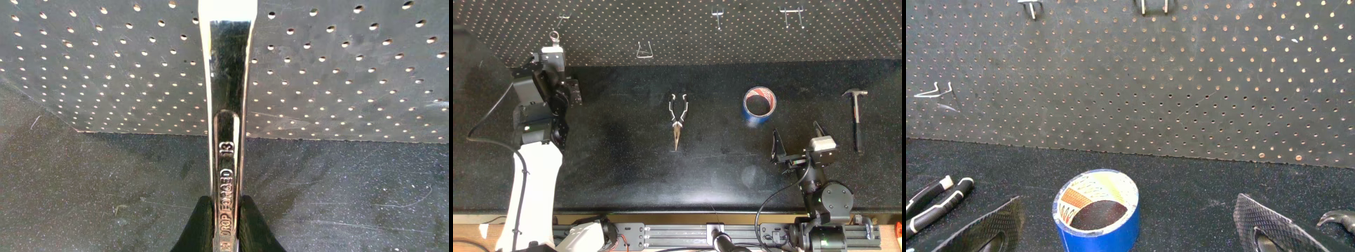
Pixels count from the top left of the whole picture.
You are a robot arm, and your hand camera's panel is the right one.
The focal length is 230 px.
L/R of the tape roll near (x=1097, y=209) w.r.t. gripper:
Left
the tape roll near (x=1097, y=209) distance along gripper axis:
13cm
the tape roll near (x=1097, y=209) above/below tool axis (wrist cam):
16cm down
